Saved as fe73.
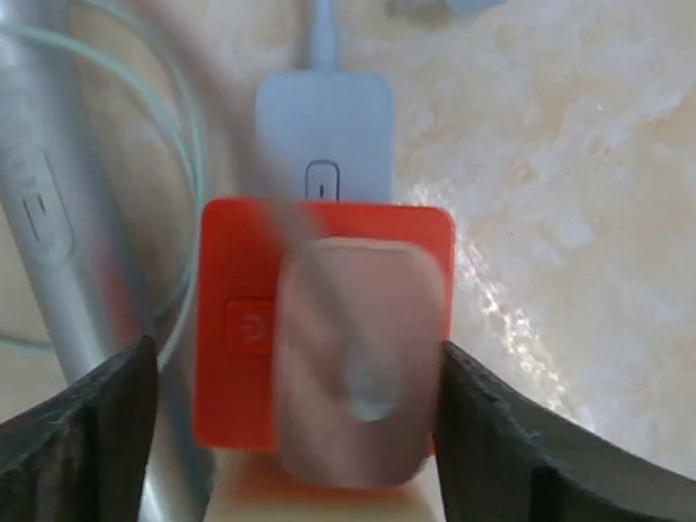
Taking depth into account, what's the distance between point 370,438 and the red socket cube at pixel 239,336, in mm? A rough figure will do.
41

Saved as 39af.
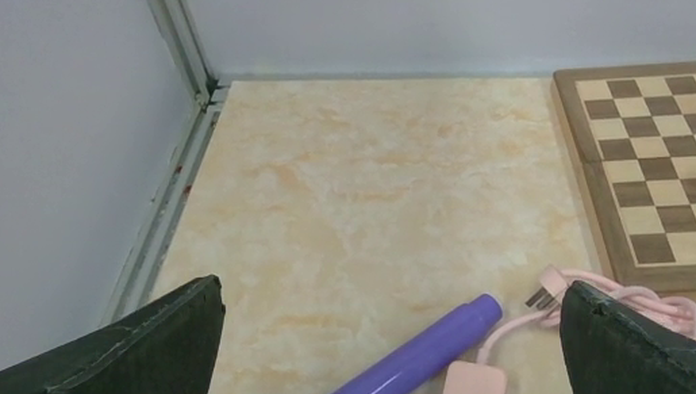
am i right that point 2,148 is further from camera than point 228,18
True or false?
false

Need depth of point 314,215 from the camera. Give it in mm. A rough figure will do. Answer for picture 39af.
578

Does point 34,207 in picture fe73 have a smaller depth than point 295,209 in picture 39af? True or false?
true

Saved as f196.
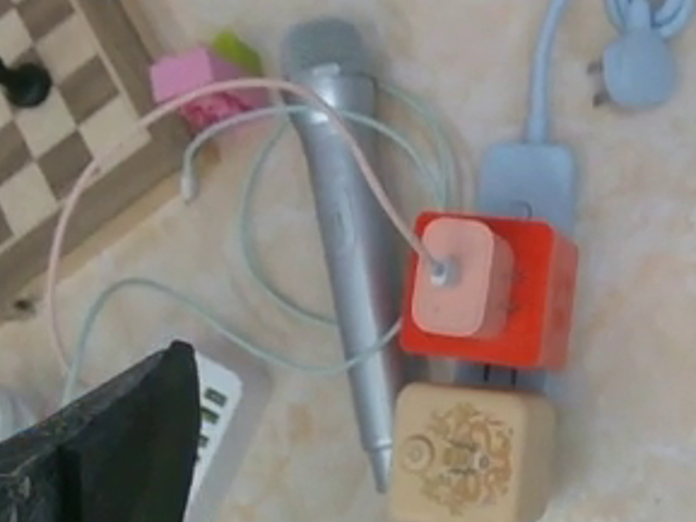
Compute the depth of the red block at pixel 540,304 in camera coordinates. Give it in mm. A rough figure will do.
414

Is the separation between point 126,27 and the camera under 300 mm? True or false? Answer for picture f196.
false

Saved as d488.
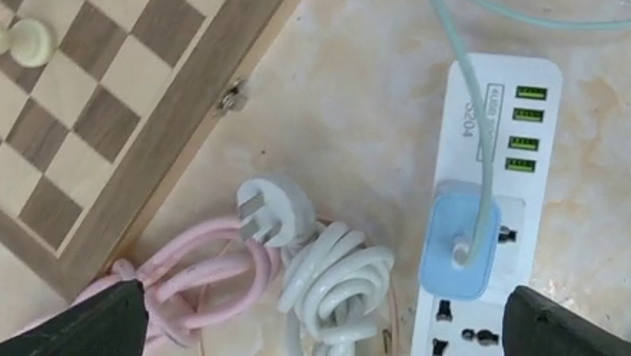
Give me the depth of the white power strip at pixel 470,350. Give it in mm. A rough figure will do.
285

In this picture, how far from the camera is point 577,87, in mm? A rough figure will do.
292

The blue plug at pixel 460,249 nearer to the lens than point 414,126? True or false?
true

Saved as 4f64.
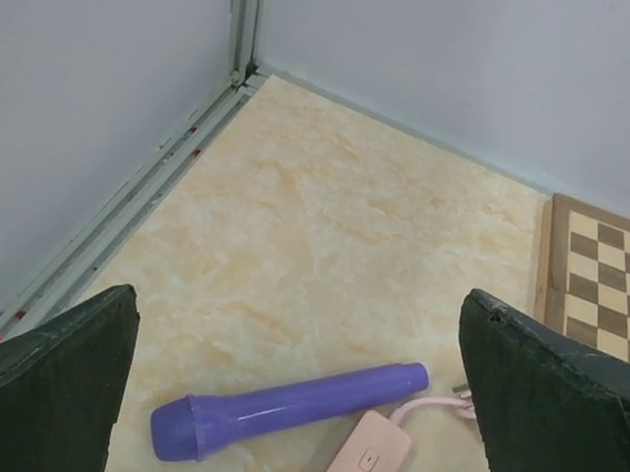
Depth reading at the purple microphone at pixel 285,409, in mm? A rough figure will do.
438

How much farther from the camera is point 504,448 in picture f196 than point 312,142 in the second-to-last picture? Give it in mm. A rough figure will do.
85

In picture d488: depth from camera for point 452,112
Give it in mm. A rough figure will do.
277

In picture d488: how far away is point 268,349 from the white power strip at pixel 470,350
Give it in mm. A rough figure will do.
116

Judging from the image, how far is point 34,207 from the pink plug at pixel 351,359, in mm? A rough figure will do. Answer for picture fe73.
126

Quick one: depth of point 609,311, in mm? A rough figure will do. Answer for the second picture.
113

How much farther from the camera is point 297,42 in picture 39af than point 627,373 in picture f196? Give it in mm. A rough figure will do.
239

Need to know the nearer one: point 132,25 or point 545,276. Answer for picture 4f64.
point 132,25

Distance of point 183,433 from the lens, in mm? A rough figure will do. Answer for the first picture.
222

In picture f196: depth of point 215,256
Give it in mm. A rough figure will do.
573

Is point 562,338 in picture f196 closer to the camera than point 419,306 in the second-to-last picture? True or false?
false

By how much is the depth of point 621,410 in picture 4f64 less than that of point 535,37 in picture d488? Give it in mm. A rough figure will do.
219

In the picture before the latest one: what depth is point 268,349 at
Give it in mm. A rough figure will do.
343

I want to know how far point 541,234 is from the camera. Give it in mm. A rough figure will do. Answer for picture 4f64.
648

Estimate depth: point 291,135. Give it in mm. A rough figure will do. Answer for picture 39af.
662

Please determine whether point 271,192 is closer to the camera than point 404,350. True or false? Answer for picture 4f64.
false

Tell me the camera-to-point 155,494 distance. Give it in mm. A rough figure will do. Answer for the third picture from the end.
132

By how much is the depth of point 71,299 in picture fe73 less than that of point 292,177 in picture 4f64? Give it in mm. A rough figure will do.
427

